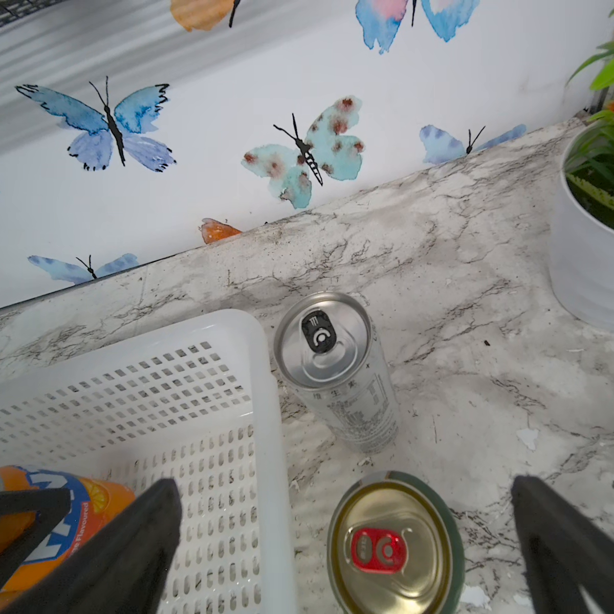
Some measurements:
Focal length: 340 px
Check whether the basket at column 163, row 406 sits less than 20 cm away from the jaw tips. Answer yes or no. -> no
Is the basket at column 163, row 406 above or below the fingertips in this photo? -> above
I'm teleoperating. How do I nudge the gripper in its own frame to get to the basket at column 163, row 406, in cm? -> 15.5 cm left, then 12.0 cm down, then 16.9 cm forward
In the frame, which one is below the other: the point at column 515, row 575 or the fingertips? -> the point at column 515, row 575
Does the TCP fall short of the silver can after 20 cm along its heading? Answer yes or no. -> no
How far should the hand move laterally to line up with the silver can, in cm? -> 0.7 cm left
